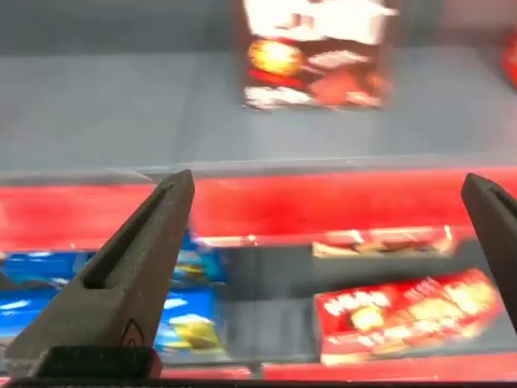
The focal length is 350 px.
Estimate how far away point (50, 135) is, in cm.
22.2
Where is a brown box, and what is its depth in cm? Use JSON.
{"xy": [315, 42], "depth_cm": 20.0}
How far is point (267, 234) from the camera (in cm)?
21.6
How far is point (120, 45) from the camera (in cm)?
29.1
